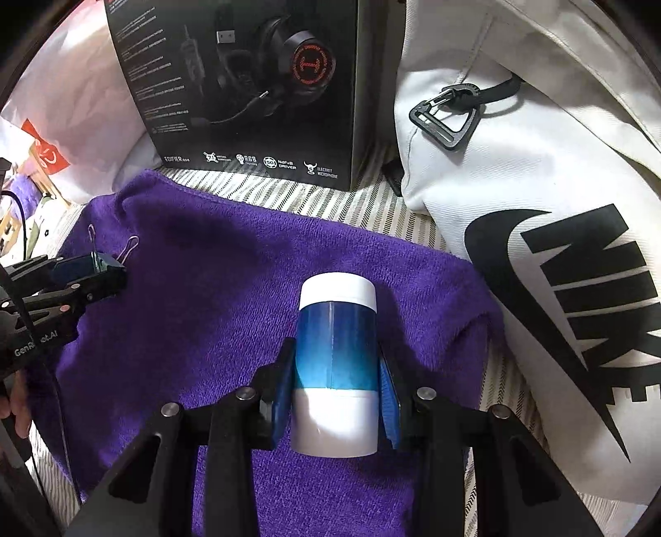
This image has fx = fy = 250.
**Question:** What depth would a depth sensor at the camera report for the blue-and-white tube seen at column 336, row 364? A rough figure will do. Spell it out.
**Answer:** nine centimetres

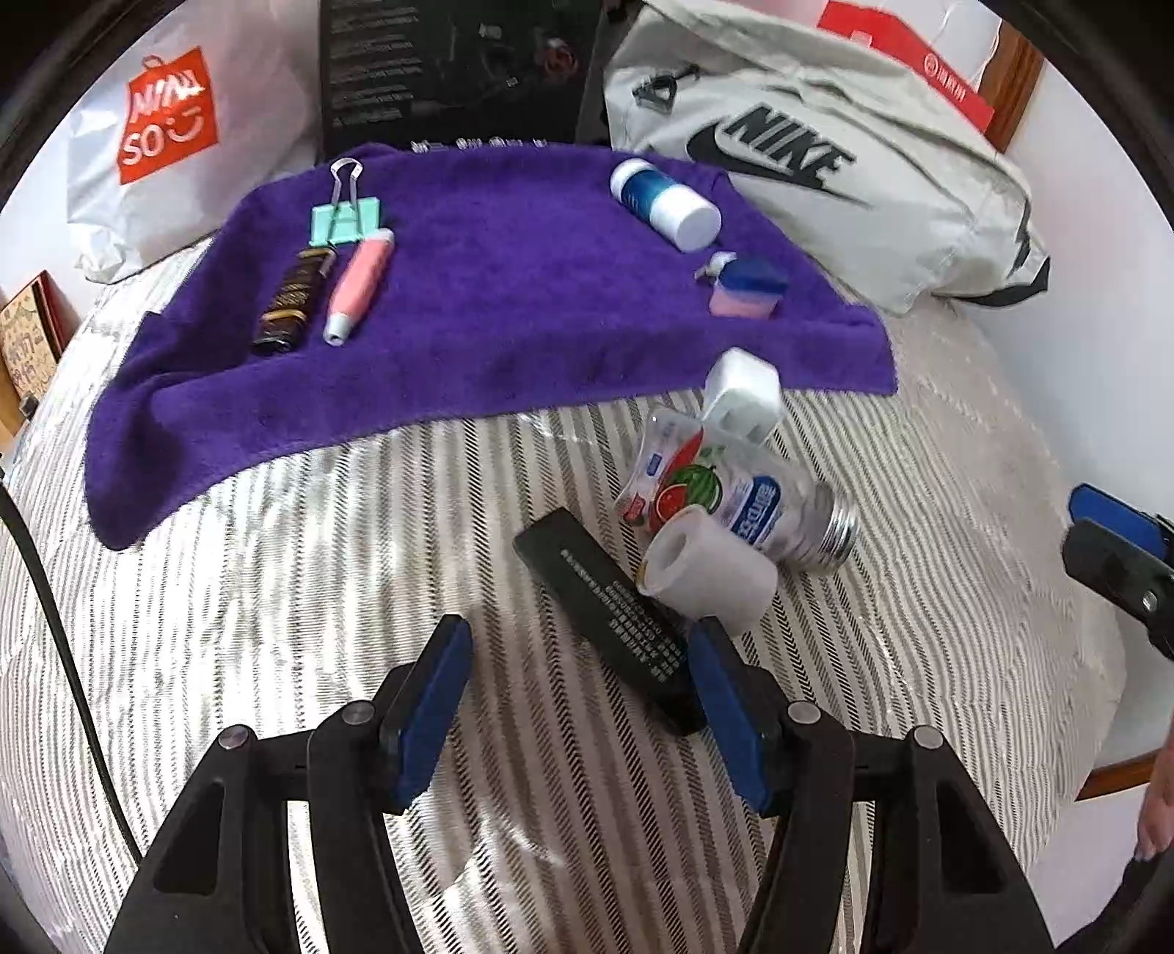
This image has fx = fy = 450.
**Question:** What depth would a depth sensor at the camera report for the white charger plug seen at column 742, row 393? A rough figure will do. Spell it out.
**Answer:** sixteen centimetres

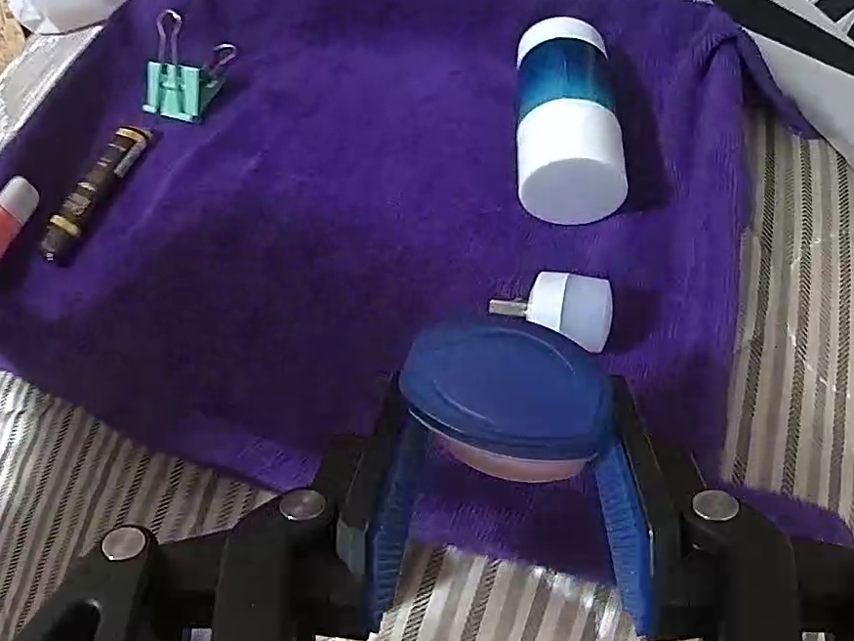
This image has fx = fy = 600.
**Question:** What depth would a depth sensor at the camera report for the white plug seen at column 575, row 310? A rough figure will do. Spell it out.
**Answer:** seventeen centimetres

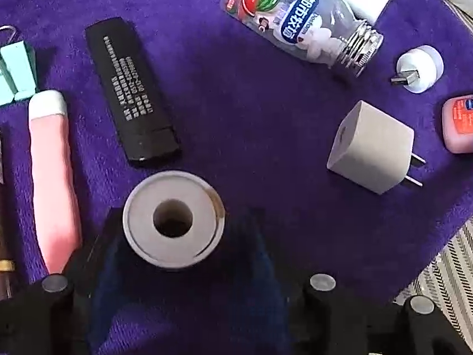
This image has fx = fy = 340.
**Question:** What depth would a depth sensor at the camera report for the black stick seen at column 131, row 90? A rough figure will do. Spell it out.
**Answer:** fourteen centimetres

